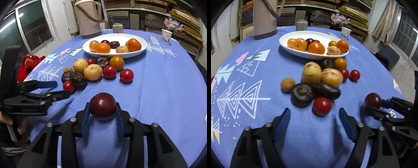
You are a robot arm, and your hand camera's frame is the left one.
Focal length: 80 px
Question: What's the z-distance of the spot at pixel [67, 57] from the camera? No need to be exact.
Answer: Maybe 13 in.

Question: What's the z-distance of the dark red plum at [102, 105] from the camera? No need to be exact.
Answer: Maybe 4 in.

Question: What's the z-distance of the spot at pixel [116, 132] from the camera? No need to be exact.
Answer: Maybe 4 in.

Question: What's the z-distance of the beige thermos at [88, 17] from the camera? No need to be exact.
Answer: Maybe 15 in.

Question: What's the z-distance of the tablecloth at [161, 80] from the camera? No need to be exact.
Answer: Maybe 6 in.

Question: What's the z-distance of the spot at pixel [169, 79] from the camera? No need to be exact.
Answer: Maybe 6 in.

